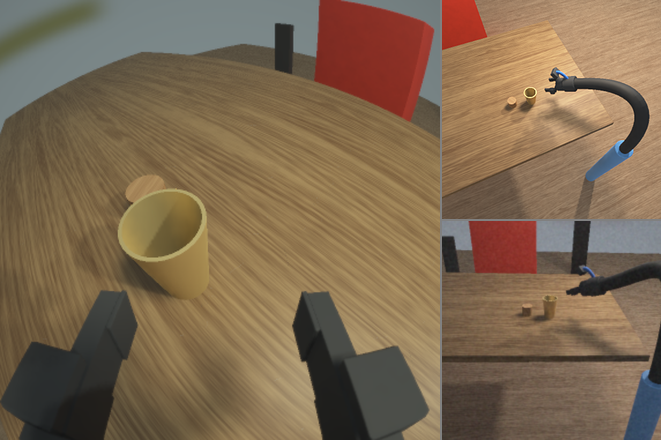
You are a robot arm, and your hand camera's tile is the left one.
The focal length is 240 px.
the cup L/R of the jaws:
Left.
the cup ahead of fingertips along the tool axis:
13 cm.
